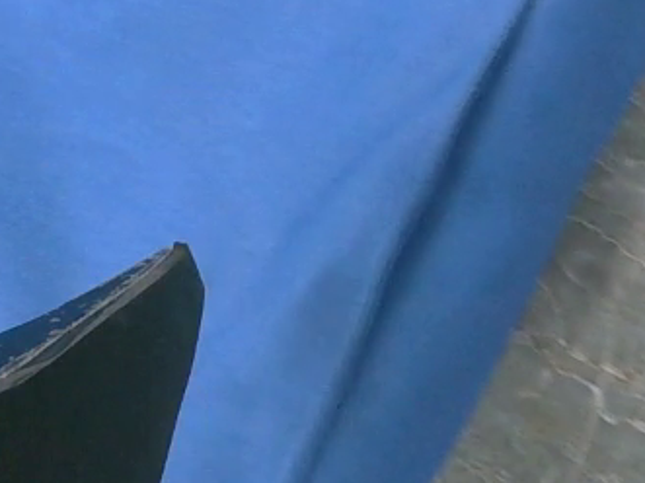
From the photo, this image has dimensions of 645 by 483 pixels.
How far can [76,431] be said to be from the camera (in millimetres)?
106

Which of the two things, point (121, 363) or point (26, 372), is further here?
point (121, 363)

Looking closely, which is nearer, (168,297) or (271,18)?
(168,297)

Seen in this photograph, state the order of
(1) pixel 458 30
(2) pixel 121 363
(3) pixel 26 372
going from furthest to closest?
(1) pixel 458 30 → (2) pixel 121 363 → (3) pixel 26 372

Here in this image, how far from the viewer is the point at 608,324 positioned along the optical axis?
253mm

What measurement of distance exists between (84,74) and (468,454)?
154mm

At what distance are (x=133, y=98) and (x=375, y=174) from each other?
0.067 m

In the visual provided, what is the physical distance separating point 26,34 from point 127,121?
0.118ft

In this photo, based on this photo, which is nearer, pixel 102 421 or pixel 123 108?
pixel 102 421

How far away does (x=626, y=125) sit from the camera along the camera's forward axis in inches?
10.17

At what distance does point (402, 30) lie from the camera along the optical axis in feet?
0.699

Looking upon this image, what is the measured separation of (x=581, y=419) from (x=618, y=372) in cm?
1.8

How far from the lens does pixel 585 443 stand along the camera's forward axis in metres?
0.250

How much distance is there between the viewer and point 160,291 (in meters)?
0.134

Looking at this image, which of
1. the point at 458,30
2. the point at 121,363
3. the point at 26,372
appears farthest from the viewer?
the point at 458,30

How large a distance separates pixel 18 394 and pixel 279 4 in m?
0.152

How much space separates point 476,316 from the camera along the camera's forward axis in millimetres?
209

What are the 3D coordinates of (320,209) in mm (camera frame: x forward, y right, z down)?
(211, 0, -8)

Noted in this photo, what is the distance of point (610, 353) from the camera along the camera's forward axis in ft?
0.825

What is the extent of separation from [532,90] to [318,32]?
0.058 metres

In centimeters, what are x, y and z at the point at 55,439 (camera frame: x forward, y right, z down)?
(10.1, -2.9, 2.2)

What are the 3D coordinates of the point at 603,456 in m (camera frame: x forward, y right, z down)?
(0.249, 0.084, 0.065)

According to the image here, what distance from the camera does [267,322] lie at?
21.0 cm
